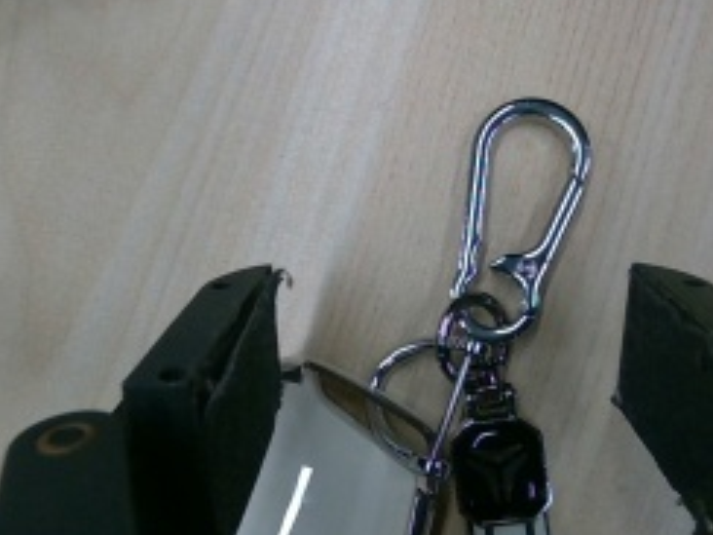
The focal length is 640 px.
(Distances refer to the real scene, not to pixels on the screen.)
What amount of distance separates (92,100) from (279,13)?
4.3cm

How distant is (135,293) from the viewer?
0.131 metres

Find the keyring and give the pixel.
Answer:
[486, 396]

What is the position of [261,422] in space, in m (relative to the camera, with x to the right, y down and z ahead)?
(-0.013, 0.021, 0.089)

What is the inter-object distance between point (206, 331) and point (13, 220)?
7.9 cm

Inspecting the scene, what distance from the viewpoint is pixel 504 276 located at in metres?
0.118

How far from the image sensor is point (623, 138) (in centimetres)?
11.6

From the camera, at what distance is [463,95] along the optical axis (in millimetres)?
122

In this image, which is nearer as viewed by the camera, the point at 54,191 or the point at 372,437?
the point at 372,437

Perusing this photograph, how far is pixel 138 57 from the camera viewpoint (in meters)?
0.133

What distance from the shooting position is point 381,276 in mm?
123

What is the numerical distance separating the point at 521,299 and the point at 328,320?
0.122ft

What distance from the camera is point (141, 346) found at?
0.130 m

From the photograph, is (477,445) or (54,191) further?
(54,191)

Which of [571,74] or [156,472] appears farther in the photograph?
[571,74]

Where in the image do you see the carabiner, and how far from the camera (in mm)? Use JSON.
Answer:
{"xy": [530, 197], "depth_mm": 119}

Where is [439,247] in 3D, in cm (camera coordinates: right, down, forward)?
(1.6, -0.4, 12.1)

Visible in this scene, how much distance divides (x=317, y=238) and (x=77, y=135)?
0.180 feet

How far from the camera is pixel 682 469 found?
0.079 m
